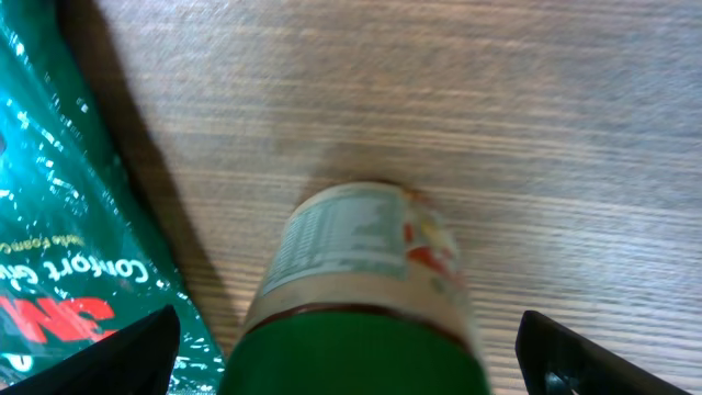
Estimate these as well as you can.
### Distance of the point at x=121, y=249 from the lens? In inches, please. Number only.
5.3

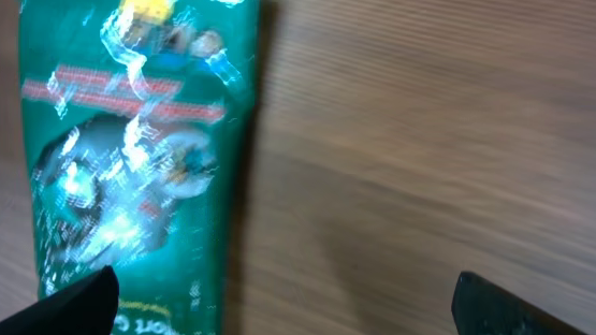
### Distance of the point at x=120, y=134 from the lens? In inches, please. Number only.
6.5

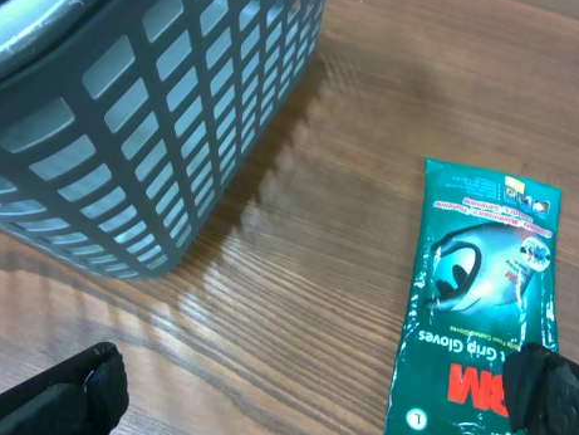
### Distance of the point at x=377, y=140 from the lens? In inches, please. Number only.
17.4

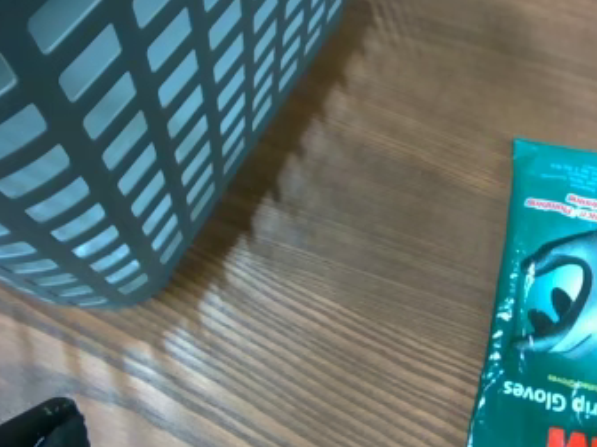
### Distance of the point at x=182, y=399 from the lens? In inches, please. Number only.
13.9

